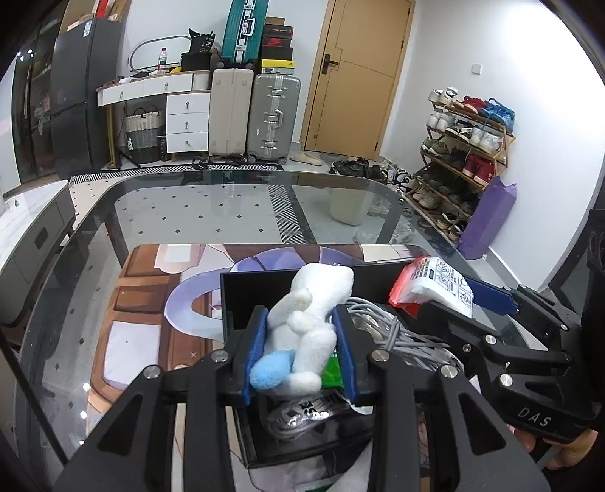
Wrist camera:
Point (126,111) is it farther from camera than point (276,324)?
Yes
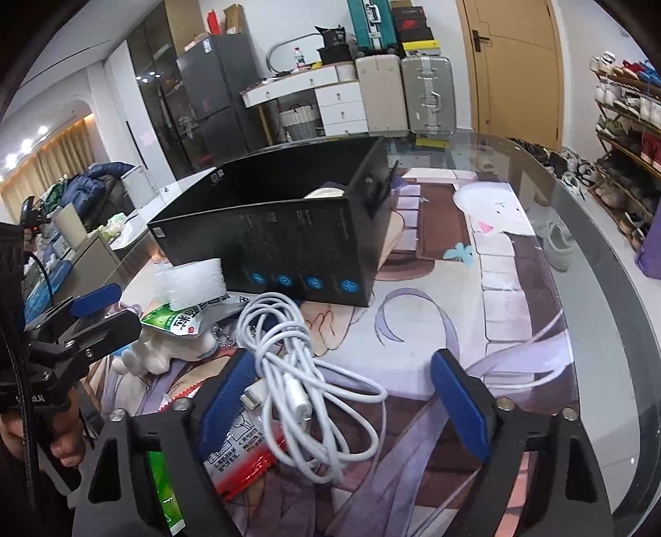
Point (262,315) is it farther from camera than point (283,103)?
No
